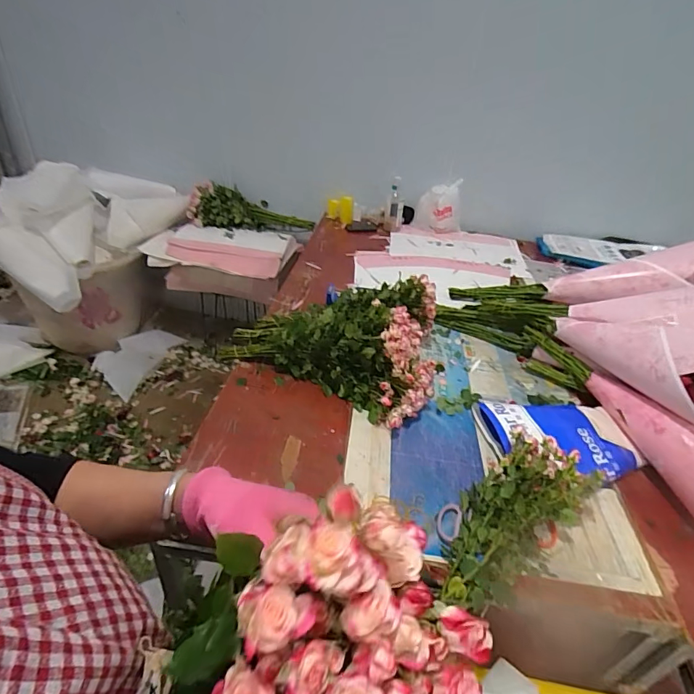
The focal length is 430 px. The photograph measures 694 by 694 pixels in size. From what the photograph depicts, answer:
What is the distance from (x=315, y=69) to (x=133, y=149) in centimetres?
100.5

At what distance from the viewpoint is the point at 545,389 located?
3.749 feet

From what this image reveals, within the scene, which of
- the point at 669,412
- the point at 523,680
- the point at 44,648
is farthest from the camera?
the point at 669,412

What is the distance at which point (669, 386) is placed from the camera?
2.938ft

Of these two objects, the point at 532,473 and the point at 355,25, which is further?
the point at 355,25

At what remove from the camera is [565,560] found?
762 mm

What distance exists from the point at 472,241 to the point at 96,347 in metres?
1.850

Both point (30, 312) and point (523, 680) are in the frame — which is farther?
point (30, 312)

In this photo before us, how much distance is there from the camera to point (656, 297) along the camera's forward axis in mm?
1059

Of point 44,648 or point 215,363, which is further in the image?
point 215,363

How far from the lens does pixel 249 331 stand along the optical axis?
1132 mm

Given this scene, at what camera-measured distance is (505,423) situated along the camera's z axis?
95.0 centimetres

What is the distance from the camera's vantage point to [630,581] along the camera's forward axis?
2.435 feet

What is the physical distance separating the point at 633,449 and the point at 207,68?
1.907m

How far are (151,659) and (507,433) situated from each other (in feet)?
2.678

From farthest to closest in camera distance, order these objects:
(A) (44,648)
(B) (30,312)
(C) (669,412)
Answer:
1. (B) (30,312)
2. (C) (669,412)
3. (A) (44,648)

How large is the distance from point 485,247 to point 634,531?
131.0 cm

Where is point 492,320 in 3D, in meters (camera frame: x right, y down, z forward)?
(0.437, -0.079, 1.301)

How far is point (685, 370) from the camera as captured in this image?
858 mm

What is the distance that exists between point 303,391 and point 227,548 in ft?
2.647

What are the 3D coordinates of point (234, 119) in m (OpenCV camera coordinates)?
(-0.487, -0.983, 1.869)

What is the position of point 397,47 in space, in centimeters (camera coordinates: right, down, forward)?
(16.4, -97.9, 141.3)

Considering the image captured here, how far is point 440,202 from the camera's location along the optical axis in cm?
192.9
